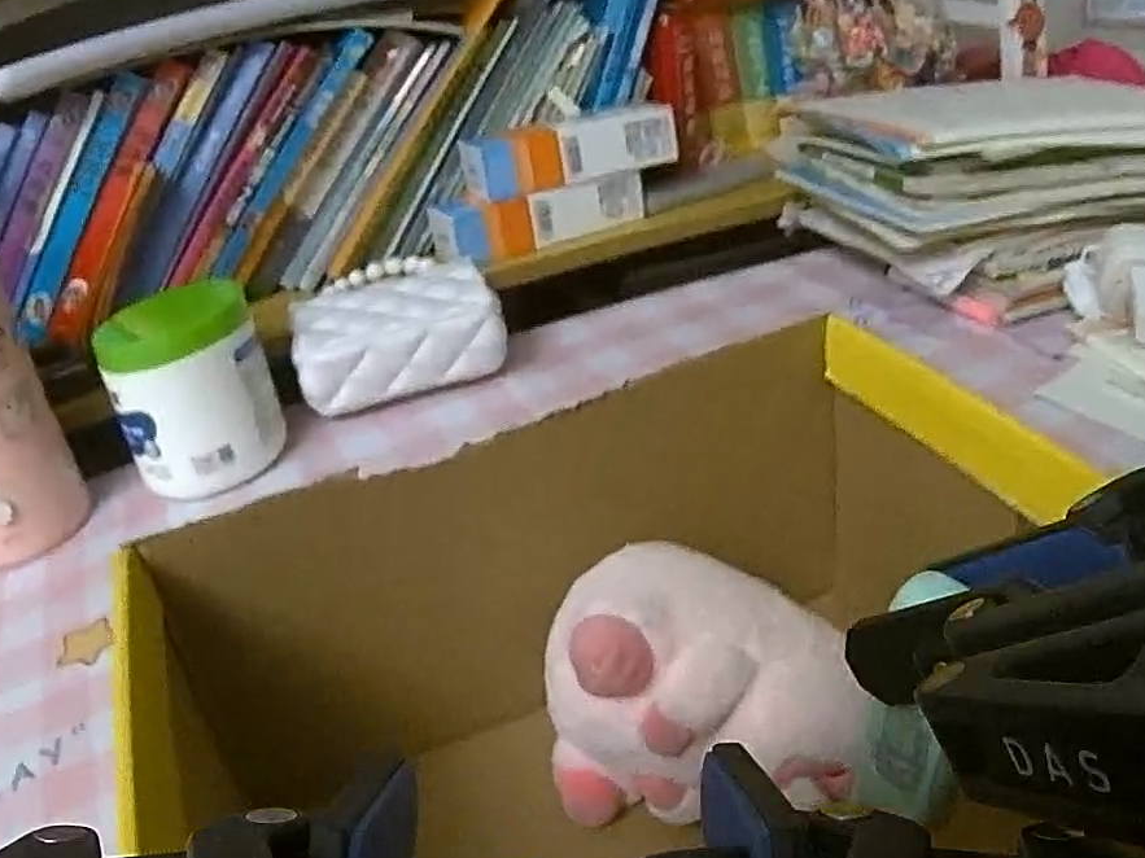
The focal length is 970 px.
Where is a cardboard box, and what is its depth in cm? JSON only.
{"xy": [300, 635], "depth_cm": 29.3}
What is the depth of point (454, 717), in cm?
33.1
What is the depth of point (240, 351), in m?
0.495
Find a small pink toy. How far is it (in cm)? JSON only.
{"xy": [674, 652], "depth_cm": 26.0}
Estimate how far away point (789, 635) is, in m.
0.272
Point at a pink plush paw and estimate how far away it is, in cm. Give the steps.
Pixel: (610, 652)
Edge pixels: (569, 656), (654, 656)
Apparent size = 654 - 569 = 85 px
Real size: about 2.3 cm
Distance = focal length * real size / apparent size = 970 * 2.3 / 85 = 26.2 cm
